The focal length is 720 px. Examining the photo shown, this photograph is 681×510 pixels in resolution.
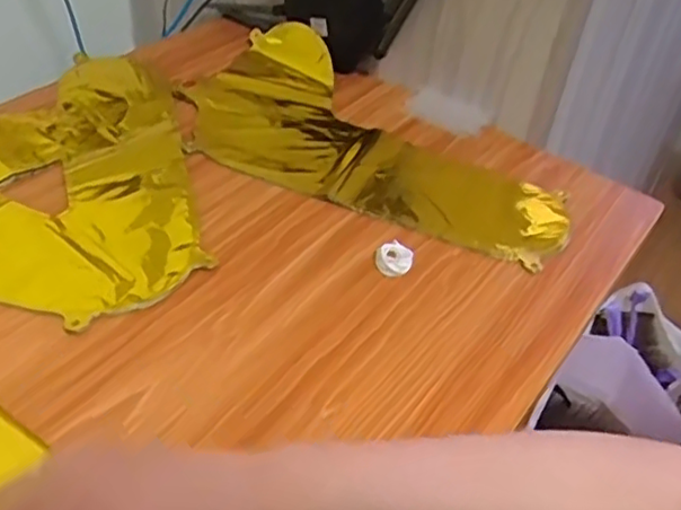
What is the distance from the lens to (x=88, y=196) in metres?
0.599

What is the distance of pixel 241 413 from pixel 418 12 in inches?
17.76

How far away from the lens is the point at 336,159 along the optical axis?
2.245 feet

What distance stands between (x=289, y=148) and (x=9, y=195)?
245 mm

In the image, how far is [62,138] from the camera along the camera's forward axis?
25.84 inches

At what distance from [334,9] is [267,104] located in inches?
5.11

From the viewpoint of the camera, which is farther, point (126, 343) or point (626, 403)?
point (626, 403)

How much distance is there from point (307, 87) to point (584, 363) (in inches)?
27.57

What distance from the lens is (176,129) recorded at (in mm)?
680

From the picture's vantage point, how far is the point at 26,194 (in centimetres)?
58.6

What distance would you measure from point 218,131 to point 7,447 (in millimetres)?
357

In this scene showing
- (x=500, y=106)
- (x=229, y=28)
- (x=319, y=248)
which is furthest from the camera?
(x=229, y=28)

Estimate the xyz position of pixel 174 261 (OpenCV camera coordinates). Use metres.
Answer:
(-0.124, 0.005, 0.541)

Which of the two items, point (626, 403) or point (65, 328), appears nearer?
point (65, 328)

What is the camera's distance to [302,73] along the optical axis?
0.785 m

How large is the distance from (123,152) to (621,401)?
0.894 metres

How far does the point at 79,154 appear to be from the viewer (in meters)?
0.645

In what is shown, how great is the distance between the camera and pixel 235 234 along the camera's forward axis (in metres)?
0.576

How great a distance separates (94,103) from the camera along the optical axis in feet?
2.288

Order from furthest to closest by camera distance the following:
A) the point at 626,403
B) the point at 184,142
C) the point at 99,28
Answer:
the point at 626,403
the point at 99,28
the point at 184,142

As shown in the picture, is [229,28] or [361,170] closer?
[361,170]

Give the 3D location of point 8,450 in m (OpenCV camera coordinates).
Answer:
(-0.191, 0.113, 0.416)

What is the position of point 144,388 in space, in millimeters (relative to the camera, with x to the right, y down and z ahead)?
(-126, 86, 467)
